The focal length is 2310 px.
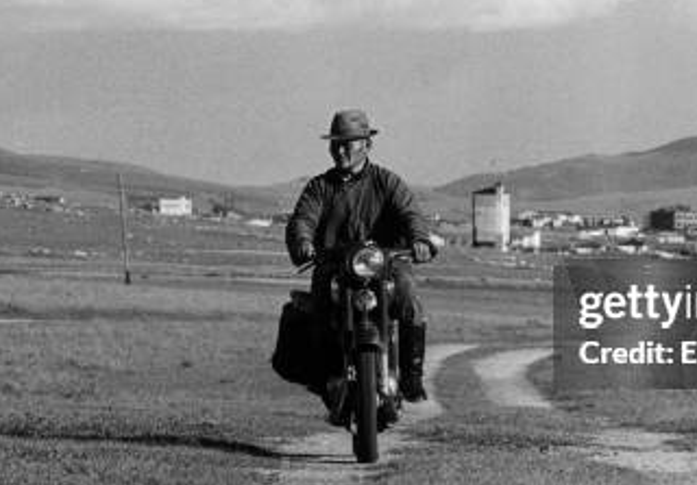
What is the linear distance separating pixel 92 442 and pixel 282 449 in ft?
6.59

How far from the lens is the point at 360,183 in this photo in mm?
20676

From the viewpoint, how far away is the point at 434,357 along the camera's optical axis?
6052 cm

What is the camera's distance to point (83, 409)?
28.6 meters

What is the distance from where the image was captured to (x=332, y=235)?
20637 mm

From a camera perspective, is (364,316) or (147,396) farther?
(147,396)

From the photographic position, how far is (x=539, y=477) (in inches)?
744

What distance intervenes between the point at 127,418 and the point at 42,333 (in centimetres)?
3334

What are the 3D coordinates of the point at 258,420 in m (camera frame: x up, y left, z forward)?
(-2.11, 1.07, 27.50)

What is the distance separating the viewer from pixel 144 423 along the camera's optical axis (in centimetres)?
2558

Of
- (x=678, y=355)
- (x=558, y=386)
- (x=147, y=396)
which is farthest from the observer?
(x=678, y=355)

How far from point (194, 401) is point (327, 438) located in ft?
30.6

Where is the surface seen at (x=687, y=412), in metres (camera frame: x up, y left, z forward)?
(-2.53, -5.03, 34.28)

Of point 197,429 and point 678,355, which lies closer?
point 197,429

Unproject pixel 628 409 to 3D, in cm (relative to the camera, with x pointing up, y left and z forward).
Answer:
(-257, -429, 3540)

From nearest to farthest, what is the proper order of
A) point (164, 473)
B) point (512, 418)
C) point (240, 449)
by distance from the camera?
1. point (164, 473)
2. point (240, 449)
3. point (512, 418)

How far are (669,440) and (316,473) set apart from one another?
7.35 meters

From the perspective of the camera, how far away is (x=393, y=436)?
25.6 meters

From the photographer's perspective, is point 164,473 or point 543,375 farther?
point 543,375

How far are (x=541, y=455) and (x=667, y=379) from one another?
30.8 meters

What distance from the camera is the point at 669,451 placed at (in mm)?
24725

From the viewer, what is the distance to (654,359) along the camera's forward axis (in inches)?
2209

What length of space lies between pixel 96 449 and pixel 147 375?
24.6 meters
